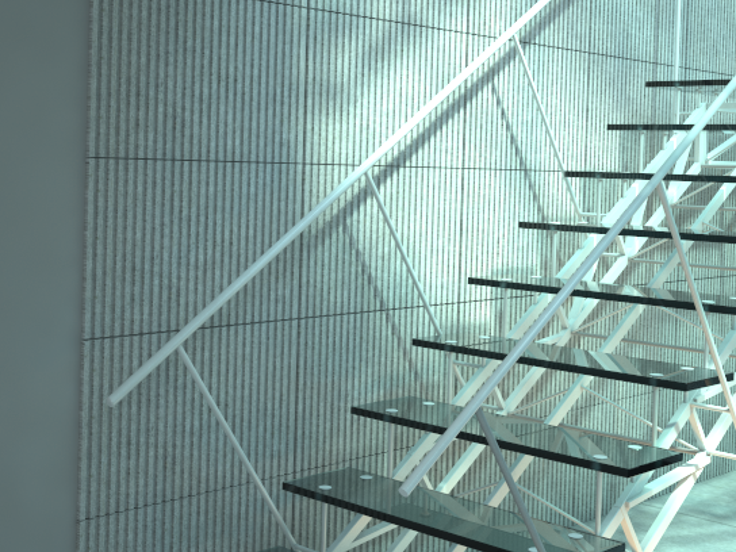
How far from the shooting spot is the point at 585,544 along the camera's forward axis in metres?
2.58

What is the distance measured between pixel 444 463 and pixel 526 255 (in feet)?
2.37

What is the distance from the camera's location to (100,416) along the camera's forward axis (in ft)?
8.95

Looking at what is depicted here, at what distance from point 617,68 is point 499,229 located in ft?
2.80

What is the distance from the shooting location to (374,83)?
3.27m

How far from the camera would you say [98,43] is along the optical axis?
8.62 feet

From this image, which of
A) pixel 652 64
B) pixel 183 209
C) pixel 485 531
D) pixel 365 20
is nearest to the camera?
pixel 485 531

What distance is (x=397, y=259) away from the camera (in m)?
3.39

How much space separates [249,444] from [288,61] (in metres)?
0.98

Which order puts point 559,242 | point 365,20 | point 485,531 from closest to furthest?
point 485,531, point 365,20, point 559,242

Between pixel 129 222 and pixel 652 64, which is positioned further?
pixel 652 64

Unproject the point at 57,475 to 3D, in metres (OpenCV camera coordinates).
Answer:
(-0.68, 0.44, 2.67)

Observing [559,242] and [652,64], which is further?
[652,64]

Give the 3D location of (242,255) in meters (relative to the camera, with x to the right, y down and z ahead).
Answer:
(-0.31, -0.05, 2.98)

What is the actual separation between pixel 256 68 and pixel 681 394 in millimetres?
2444

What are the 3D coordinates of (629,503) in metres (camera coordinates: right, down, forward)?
(0.59, 0.51, 2.76)

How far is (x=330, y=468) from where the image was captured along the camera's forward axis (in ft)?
10.8

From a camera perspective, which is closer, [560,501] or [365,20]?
[365,20]

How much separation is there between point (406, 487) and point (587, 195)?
7.36 feet

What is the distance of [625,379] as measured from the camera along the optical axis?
112 inches

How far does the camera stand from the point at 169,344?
8.92 ft

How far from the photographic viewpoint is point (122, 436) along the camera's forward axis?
2.77 meters

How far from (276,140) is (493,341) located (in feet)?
2.71
